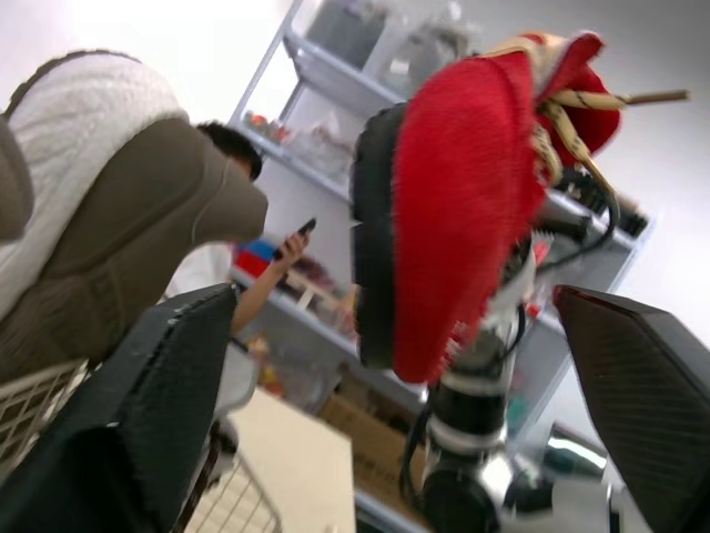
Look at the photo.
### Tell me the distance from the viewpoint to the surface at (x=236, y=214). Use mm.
219 mm.

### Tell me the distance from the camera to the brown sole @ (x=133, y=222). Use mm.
192 mm.

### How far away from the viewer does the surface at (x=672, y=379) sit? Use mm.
65 mm.

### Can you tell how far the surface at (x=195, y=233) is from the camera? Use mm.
208 mm.

